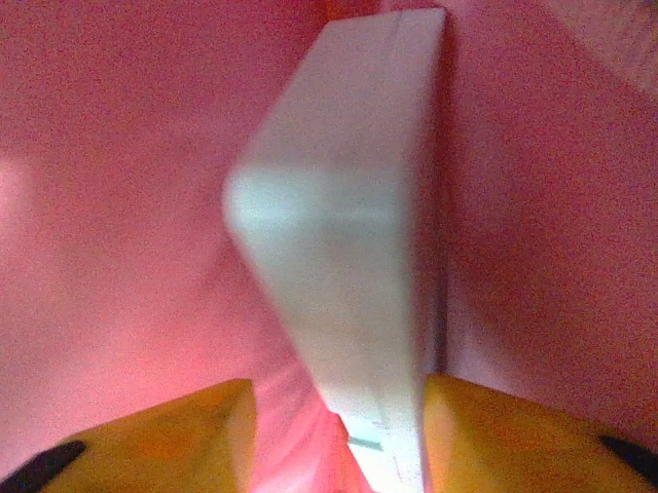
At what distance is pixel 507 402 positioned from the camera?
0.07m

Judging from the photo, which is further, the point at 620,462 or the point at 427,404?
the point at 427,404

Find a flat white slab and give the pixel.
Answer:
(350, 236)

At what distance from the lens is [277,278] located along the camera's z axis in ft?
0.25

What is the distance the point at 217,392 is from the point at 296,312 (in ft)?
0.08

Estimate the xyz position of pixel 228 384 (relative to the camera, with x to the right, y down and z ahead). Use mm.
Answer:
(-21, 29, 87)

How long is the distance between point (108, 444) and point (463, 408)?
0.06 metres

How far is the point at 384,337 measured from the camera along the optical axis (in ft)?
0.28

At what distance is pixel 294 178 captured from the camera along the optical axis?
0.07 m

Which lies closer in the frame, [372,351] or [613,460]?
[613,460]

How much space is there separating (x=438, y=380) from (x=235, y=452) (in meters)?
0.04

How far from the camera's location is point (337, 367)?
97mm

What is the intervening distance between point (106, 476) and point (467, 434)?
0.06 m

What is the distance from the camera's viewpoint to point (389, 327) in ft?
0.27

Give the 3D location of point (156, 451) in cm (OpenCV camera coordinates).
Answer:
(-2.7, 3.2, 6.4)

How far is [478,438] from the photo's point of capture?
0.212 ft

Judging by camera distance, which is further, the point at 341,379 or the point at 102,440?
the point at 341,379

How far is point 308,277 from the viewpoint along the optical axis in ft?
0.24
